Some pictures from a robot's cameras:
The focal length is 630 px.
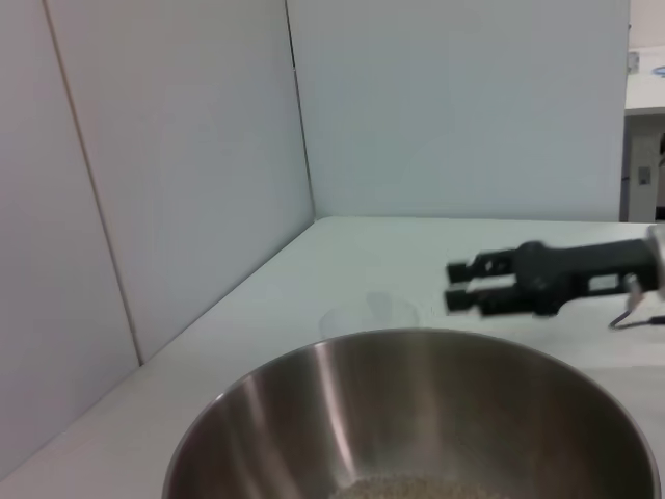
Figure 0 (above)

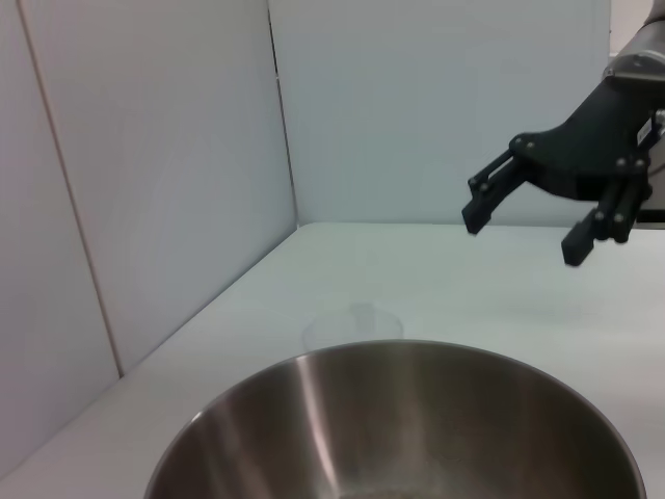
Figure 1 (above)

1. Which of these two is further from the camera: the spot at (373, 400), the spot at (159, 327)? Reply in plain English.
Given the spot at (373, 400) and the spot at (159, 327), the farther one from the lens is the spot at (159, 327).
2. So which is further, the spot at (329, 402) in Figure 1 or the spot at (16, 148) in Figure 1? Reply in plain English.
For the spot at (329, 402) in Figure 1 versus the spot at (16, 148) in Figure 1, the deeper object is the spot at (16, 148) in Figure 1.
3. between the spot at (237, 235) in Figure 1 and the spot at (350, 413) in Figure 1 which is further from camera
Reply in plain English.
Out of the spot at (237, 235) in Figure 1 and the spot at (350, 413) in Figure 1, the one further from the camera is the spot at (237, 235) in Figure 1.
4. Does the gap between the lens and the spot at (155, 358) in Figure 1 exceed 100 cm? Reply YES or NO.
NO.
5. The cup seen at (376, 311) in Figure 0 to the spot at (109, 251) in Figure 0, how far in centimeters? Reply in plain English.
As the crow flies, the cup seen at (376, 311) in Figure 0 to the spot at (109, 251) in Figure 0 is 25.2 cm.
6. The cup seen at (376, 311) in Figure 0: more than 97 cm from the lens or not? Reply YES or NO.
NO.
